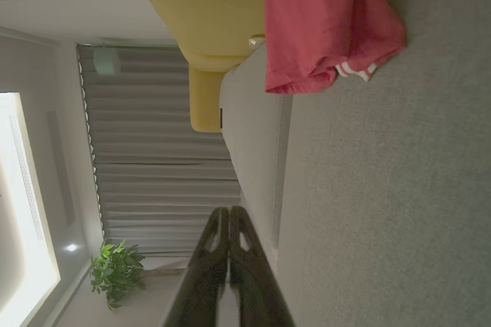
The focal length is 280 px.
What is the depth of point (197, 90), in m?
2.77
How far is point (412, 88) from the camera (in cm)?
15.6
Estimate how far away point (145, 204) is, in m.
4.15
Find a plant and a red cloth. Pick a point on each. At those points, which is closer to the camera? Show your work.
Plant: at (115, 270), depth ≈ 346.8 cm
Red cloth: at (333, 21), depth ≈ 16.7 cm
Depths: 16.7 < 346.8
Closer: red cloth
